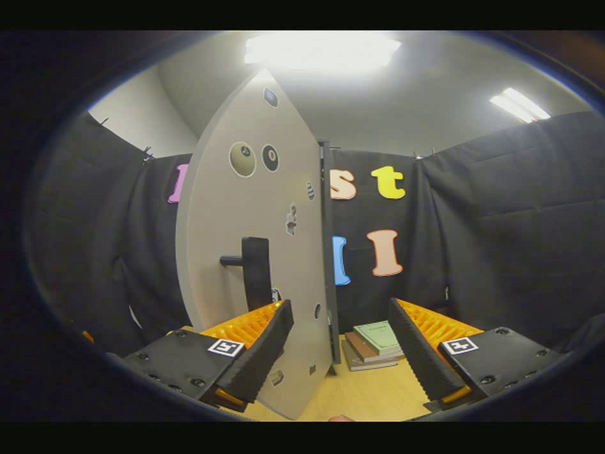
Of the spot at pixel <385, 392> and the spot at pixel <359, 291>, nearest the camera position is the spot at pixel <385, 392>.
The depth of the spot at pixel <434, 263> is 87.0 cm.
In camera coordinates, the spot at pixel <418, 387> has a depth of 31.6 cm.
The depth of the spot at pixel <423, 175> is 100.4 cm.
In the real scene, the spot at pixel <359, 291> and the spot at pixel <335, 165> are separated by 73.6 cm, point to point.
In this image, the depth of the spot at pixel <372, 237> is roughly 96.7 cm.
